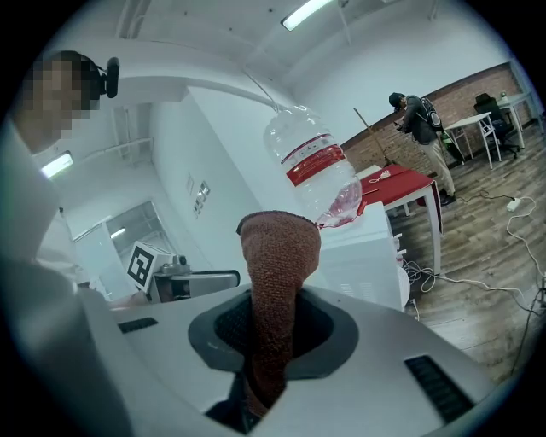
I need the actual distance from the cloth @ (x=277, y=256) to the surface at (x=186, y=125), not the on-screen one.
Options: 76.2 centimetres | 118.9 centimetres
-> 118.9 centimetres
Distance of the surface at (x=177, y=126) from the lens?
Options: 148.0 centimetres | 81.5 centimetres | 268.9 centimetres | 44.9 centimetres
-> 81.5 centimetres
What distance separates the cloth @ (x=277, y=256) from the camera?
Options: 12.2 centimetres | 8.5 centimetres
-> 8.5 centimetres
